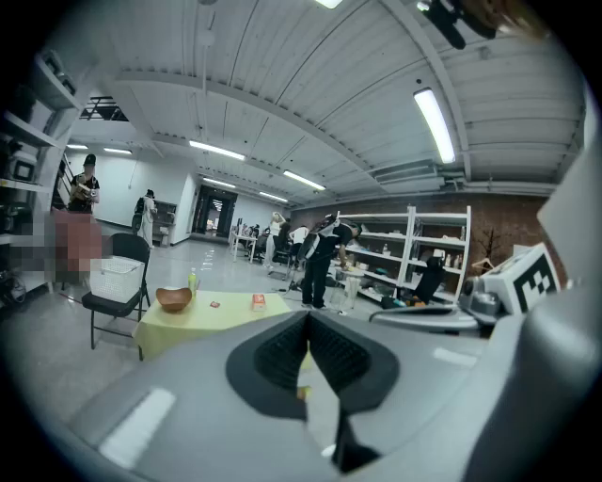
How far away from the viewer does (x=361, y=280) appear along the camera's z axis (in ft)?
9.999

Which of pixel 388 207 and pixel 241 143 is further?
pixel 388 207

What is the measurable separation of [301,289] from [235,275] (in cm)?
137.9

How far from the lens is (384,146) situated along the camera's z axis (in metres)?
2.062

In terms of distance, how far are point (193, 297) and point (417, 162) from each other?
376.1cm

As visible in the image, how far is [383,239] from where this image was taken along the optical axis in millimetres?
3142

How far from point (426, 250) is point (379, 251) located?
1.015 metres

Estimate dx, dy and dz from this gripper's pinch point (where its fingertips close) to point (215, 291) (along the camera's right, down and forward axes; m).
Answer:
(-1.337, 0.694, 1.720)

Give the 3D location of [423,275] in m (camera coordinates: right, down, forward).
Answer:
(1.580, 0.462, 1.551)

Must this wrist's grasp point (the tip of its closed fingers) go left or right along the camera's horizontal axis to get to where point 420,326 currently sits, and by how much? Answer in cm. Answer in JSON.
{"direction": "right", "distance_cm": 9.8}

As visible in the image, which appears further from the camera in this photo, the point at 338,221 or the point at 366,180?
the point at 366,180

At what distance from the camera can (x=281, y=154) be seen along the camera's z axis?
302.0 centimetres

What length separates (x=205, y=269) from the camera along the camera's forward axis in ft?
8.287

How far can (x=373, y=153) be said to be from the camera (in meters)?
2.345

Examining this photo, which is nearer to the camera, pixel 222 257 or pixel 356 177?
pixel 356 177

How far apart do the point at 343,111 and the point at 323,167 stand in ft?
5.621

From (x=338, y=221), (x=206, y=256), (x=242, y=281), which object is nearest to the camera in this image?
(x=338, y=221)

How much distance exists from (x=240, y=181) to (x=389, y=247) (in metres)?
5.415

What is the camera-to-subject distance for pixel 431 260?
1429 millimetres

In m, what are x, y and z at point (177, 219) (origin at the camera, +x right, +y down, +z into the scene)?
(-3.885, -0.640, 3.405)

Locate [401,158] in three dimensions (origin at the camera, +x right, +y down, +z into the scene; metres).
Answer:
(1.847, -1.597, 2.214)

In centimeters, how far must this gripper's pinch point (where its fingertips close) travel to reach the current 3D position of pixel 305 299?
211.7

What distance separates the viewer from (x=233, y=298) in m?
1.020

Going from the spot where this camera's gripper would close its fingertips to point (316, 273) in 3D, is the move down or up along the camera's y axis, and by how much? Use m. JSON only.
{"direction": "down", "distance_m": 0.393}

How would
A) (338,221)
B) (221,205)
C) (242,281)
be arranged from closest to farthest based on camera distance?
(338,221) → (242,281) → (221,205)

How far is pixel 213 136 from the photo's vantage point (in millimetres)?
2387

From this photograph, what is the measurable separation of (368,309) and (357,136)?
300.8 cm
